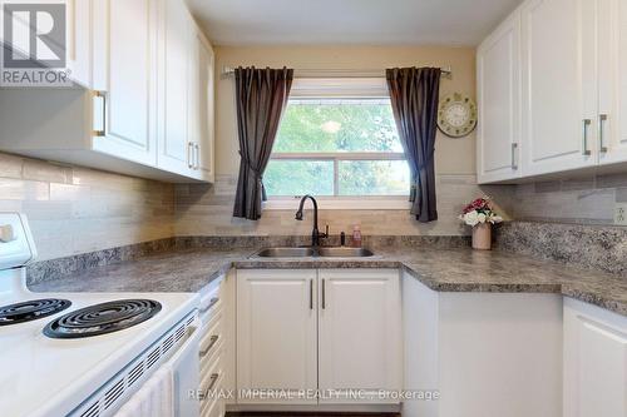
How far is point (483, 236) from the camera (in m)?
2.17
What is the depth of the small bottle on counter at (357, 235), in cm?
227.0
